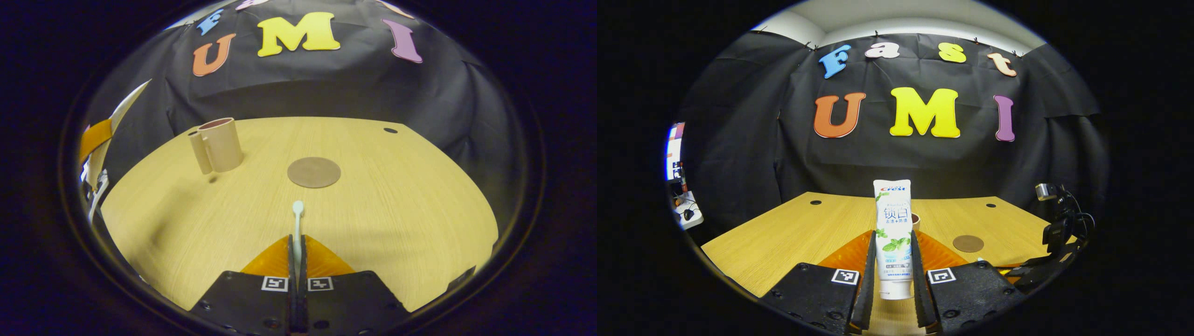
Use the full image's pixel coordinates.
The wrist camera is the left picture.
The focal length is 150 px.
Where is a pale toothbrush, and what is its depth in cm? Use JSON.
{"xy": [298, 219], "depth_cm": 16.3}
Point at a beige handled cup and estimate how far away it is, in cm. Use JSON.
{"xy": [219, 144], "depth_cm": 23.3}
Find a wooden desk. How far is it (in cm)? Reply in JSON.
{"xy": [396, 210], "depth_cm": 16.8}
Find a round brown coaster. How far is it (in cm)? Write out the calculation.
Pixel: (313, 172)
Endpoints: (287, 172), (341, 172)
Apparent size = 341 − 287 = 54 px
Actual size ≈ 9.1 cm
Depth = focal length × actual size ÷ apparent size = 150 × 9.1 ÷ 54 = 25.3 cm
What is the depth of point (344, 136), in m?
0.385
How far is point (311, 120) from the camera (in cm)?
53.1
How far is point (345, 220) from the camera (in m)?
0.166
